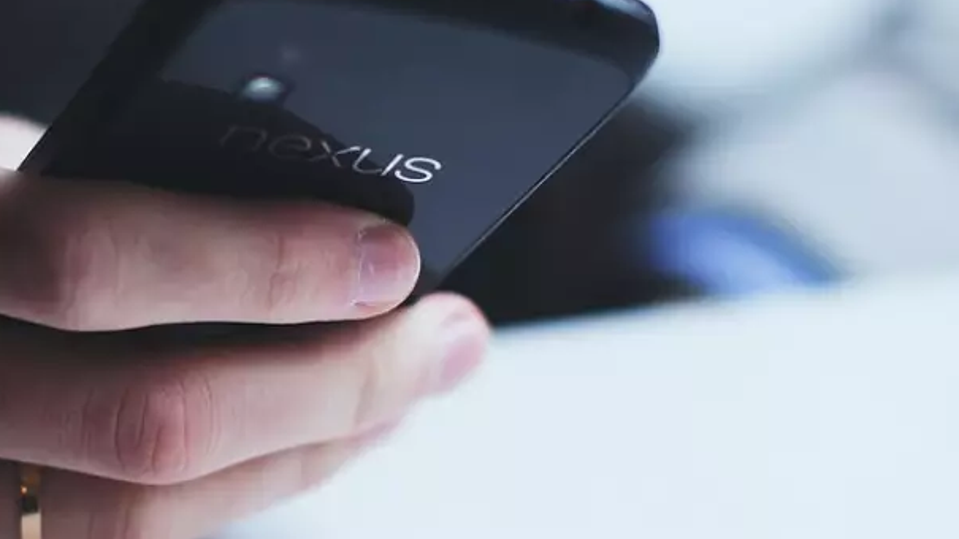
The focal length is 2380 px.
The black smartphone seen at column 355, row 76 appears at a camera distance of 331mm.
